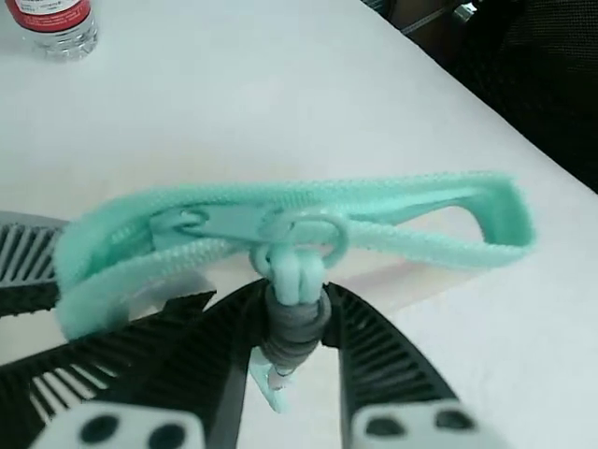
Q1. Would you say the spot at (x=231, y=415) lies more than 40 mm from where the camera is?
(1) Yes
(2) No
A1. 1

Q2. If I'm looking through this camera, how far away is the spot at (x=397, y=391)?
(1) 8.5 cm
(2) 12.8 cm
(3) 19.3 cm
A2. 1

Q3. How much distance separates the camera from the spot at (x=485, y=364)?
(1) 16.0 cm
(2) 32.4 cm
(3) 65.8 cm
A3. 2

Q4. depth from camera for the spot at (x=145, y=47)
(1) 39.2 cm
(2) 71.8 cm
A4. 1

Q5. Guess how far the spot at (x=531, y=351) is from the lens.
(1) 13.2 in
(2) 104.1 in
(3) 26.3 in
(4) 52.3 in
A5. 1

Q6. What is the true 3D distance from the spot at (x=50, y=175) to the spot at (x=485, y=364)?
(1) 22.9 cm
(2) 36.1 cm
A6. 2

